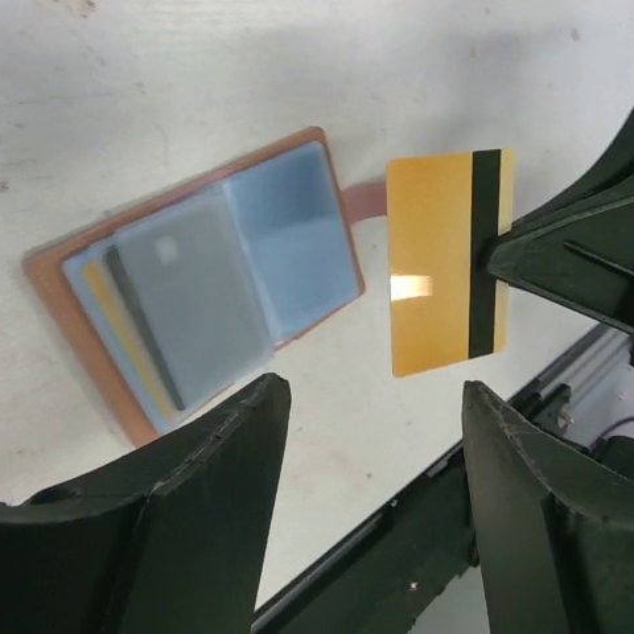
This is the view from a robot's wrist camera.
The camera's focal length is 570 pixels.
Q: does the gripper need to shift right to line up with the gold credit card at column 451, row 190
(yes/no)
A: yes
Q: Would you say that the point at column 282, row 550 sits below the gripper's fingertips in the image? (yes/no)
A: yes
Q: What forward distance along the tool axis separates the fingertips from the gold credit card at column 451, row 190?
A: about 85 mm
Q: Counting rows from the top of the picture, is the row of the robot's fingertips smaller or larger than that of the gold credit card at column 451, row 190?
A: larger
